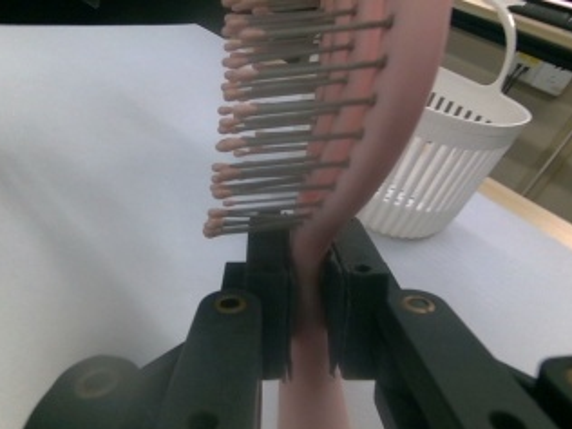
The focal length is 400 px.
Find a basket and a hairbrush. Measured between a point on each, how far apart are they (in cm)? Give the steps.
Basket: at (471, 123), depth ≈ 22.7 cm
Hairbrush: at (328, 147), depth ≈ 7.1 cm
Difference across the image ≈ 11.5 cm
Depth difference = 22.7 - 7.1 = 15.6 cm
Straight-line distance = √(difference across the image² + depth difference²) = √(11.5² + 15.6²) = 19.4 cm
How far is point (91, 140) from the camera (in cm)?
30.6
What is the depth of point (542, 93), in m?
1.20
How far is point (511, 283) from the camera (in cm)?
28.3
